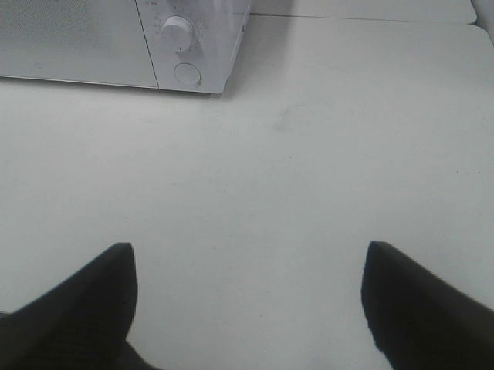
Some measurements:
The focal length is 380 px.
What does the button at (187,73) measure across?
I'd put it at 3.6 centimeters.
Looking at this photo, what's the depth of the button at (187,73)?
I'd estimate 51.1 centimeters.
